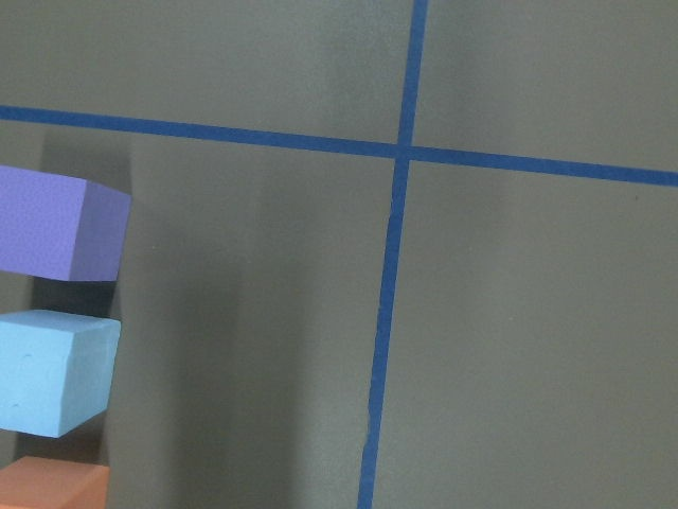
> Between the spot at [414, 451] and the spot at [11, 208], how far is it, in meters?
0.30m
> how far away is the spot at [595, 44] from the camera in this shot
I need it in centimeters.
35cm
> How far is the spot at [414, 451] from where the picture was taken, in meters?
0.34m
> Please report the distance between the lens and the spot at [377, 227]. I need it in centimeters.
35cm
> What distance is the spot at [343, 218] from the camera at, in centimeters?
35cm
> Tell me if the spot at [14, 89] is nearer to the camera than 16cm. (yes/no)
no
